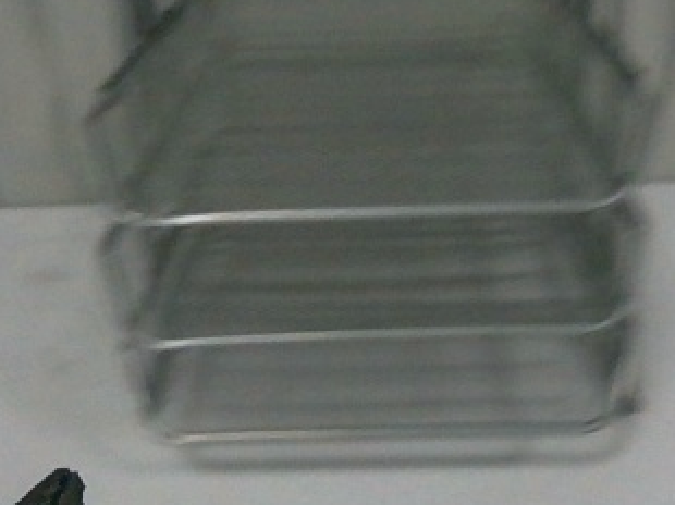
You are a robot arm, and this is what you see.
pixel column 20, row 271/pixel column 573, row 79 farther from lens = pixel column 20, row 271
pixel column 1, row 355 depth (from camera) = 0.57m
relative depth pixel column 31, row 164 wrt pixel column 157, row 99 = 0.22m
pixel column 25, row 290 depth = 0.63m
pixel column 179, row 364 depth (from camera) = 0.55m
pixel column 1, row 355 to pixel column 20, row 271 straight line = 0.11m
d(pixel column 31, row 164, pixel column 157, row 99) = 0.27m
